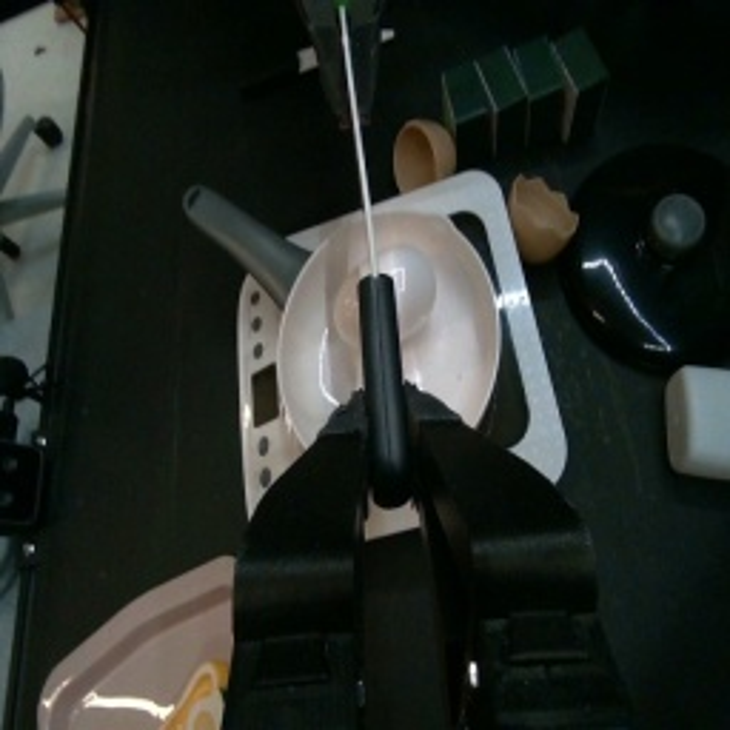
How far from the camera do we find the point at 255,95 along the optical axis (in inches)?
17.71

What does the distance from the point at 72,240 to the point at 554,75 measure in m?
0.451

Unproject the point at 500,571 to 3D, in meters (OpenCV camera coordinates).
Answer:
(0.022, 0.025, 0.073)

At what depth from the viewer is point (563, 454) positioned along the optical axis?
0.772 ft

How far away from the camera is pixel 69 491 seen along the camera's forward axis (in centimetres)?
35.3

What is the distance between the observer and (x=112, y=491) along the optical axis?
1.127 ft

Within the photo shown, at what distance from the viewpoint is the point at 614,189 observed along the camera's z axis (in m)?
0.295

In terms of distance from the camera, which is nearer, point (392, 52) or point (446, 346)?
point (446, 346)

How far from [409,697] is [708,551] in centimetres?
17.4

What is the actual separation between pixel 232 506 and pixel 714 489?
0.974ft

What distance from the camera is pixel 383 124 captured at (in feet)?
1.289

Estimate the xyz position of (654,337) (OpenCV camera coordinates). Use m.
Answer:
(0.173, -0.013, 0.264)

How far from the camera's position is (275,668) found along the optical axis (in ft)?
0.230

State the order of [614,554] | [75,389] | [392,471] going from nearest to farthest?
[392,471]
[614,554]
[75,389]

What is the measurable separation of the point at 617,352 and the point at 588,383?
2.2cm

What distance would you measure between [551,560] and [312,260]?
0.719ft

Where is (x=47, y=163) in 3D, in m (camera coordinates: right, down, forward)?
(-1.096, -0.524, 1.530)

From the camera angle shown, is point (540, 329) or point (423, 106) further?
point (423, 106)

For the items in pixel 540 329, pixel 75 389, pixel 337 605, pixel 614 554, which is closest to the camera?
pixel 337 605

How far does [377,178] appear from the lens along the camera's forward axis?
1.227 feet

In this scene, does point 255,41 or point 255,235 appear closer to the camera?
point 255,235

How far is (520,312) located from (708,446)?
108 millimetres

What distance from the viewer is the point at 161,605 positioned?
29.2 cm
